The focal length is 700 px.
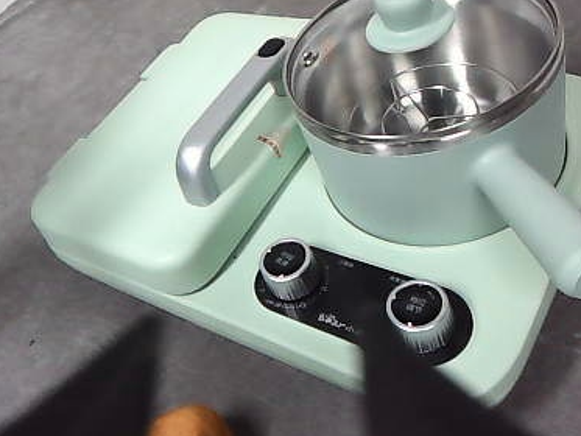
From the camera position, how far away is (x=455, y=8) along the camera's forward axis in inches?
16.82

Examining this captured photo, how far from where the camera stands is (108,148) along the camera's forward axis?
526 mm

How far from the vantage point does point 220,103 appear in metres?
0.458

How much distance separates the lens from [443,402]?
0.092 metres

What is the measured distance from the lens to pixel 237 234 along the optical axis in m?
0.459

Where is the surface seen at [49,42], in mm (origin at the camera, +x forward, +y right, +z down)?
(861, -305, -221)

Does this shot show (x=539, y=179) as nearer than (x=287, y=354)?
Yes

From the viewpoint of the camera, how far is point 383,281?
0.414 metres

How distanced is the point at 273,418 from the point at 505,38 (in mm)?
269

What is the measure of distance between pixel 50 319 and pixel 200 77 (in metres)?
0.225

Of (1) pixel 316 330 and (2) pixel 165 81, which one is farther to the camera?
(2) pixel 165 81

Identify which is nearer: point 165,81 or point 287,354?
point 287,354

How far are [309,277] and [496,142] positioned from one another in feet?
0.433

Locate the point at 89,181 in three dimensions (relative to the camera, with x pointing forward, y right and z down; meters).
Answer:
(0.507, -0.147, -0.027)

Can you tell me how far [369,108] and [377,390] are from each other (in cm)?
33.0

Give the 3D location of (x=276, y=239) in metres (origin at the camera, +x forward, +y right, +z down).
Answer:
(0.462, -0.009, 0.014)

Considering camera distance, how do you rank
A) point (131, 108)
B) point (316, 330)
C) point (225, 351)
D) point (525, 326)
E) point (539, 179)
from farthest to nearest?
point (131, 108)
point (225, 351)
point (316, 330)
point (525, 326)
point (539, 179)

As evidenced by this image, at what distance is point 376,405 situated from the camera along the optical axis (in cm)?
10.9

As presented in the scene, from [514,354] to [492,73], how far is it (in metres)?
0.167

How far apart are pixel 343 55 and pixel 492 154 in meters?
0.122

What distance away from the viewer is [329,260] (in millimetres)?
435

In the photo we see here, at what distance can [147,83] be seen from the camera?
0.569 metres

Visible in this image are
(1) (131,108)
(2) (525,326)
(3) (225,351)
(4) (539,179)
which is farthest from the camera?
(1) (131,108)
